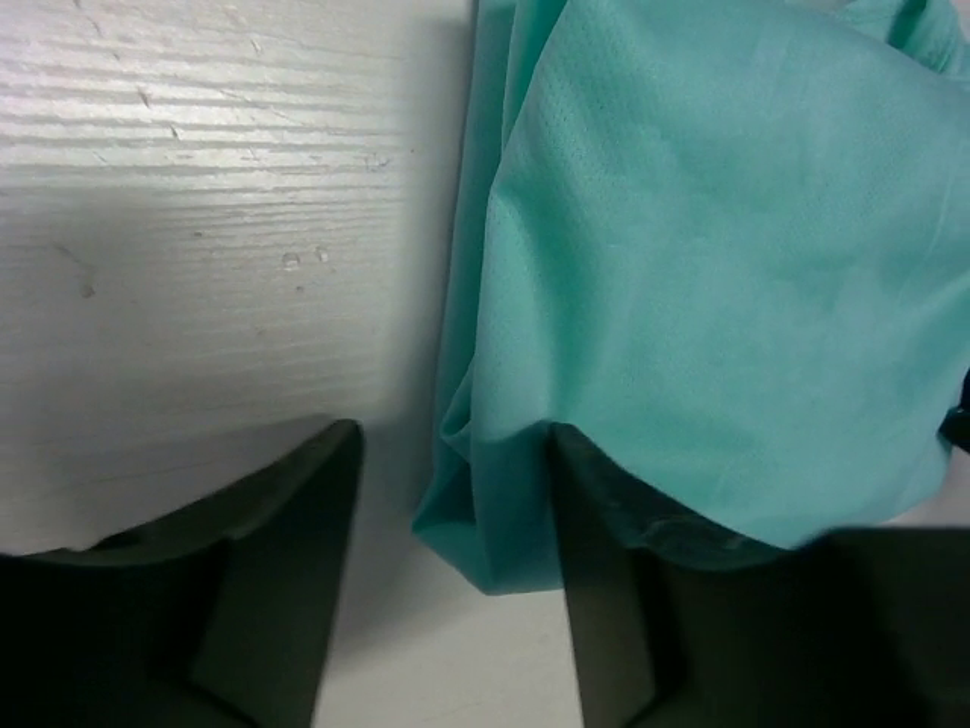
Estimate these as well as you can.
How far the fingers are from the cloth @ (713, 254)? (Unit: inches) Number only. 3.6
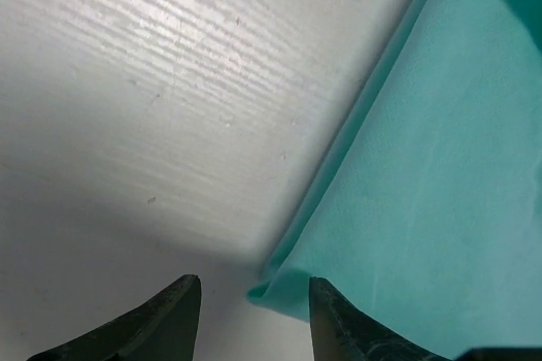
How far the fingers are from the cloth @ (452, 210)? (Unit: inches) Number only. 4.5
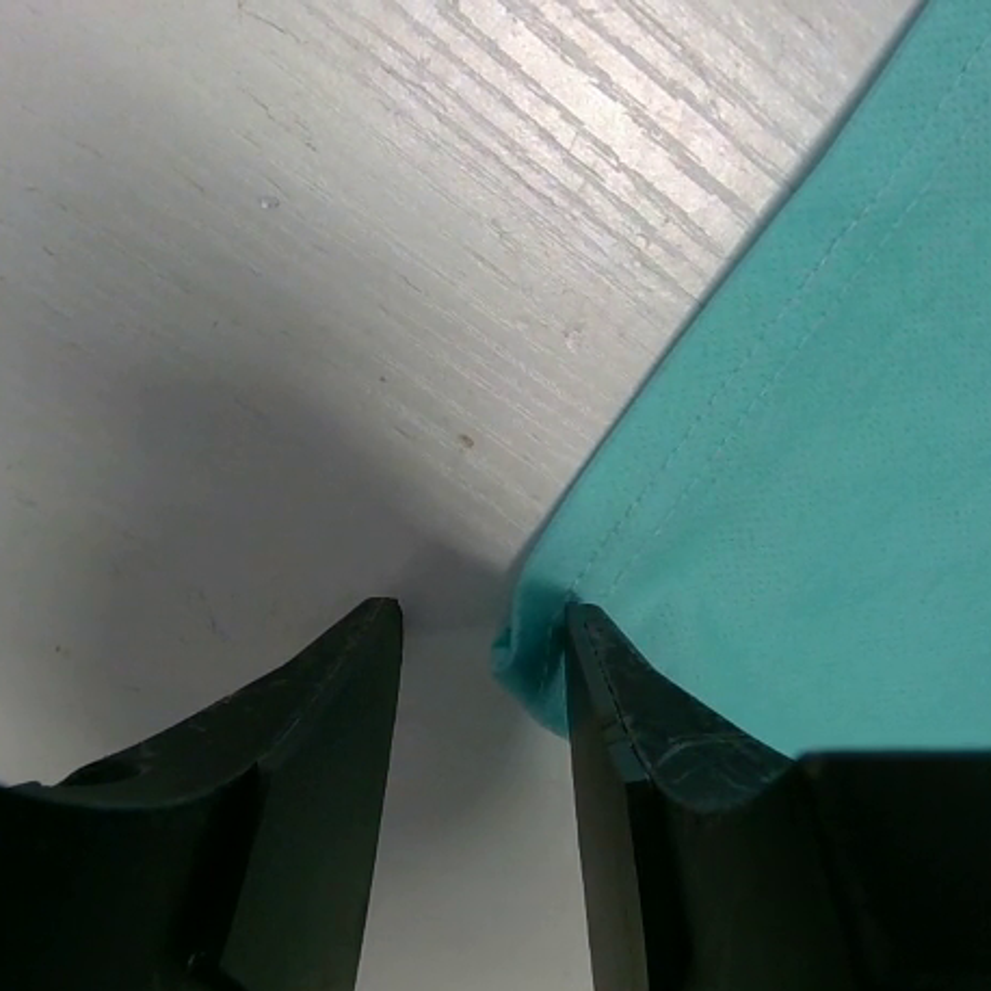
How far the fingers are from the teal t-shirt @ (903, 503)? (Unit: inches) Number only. 3.2
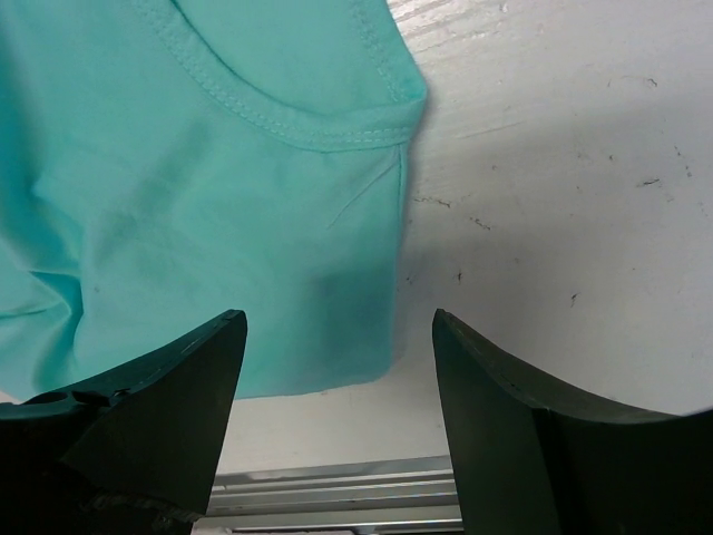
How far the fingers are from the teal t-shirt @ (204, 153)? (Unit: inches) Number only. 4.0
